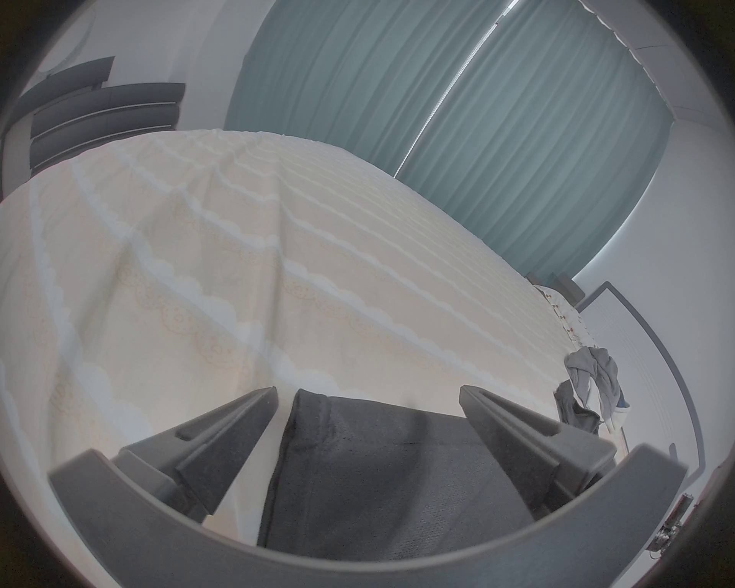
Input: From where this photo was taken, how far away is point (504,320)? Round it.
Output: about 0.33 meters
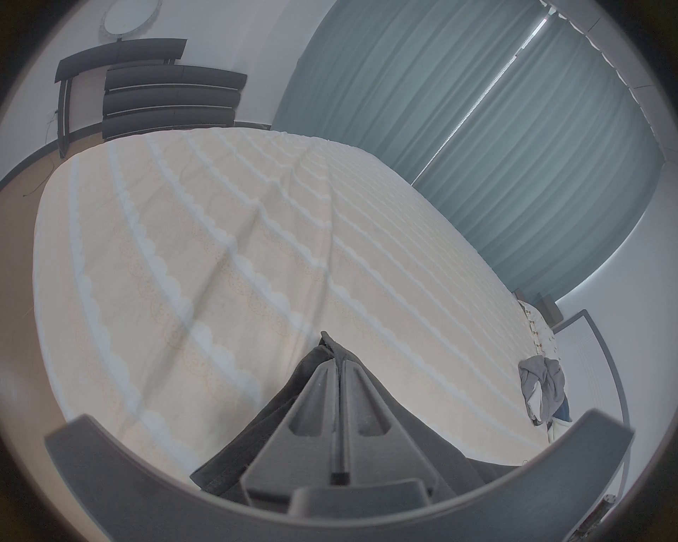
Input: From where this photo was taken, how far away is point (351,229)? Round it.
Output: about 0.34 meters
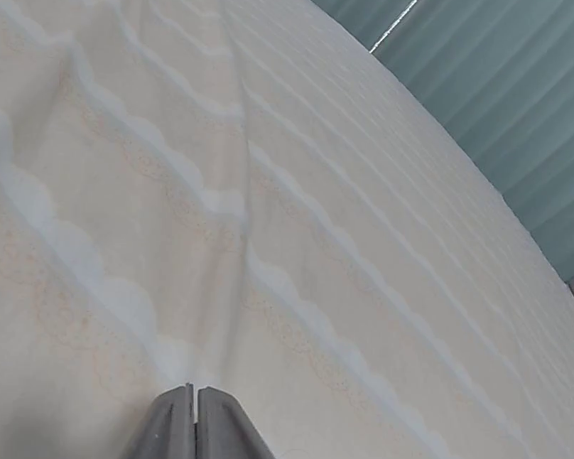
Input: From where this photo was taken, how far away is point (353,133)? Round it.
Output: about 0.41 meters
